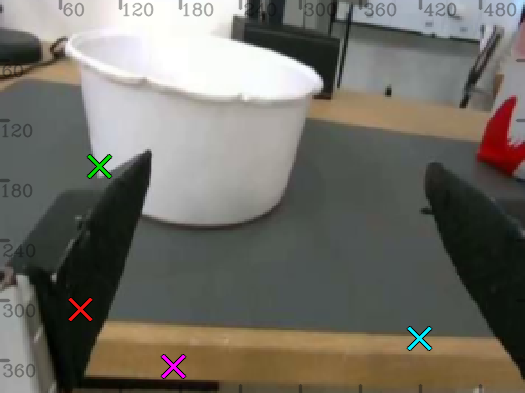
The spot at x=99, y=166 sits 12 inches from the camera.
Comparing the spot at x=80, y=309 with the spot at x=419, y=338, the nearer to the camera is the spot at x=80, y=309.
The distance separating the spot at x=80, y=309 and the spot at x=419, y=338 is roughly 9 inches.
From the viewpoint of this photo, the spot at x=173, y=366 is 9 inches away.
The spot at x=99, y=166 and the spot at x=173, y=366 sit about 6 inches from each other.
